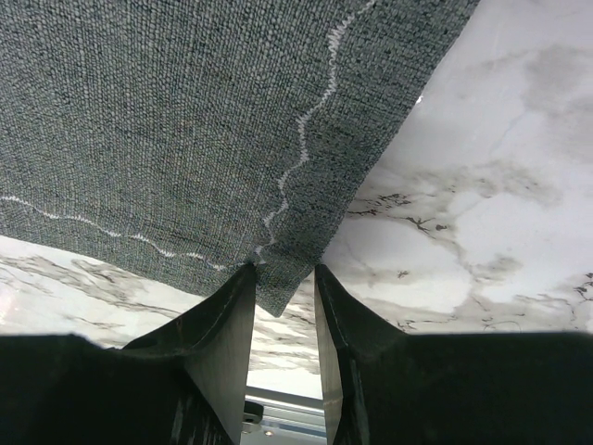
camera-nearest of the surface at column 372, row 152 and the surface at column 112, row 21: The surface at column 112, row 21
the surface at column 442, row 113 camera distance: 9.4 cm
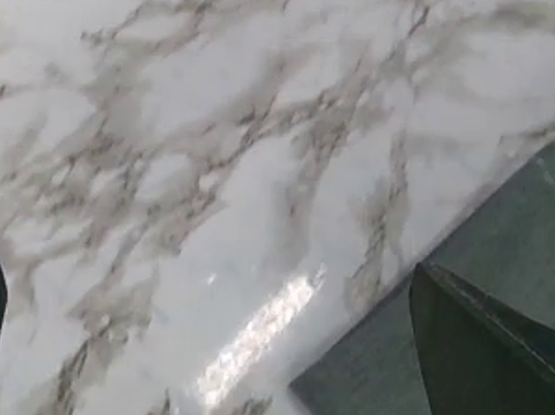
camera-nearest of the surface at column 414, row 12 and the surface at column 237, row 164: The surface at column 237, row 164
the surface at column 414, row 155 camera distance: 49.5 cm
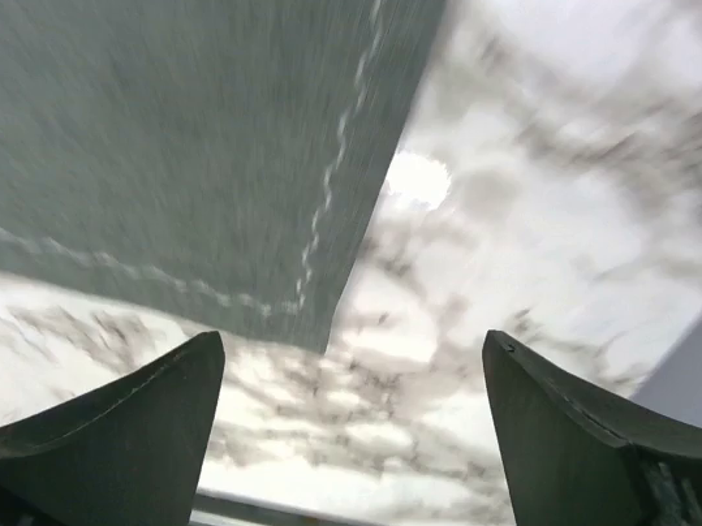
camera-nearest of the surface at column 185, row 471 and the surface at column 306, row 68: The surface at column 185, row 471
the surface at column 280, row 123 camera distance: 20.6 cm
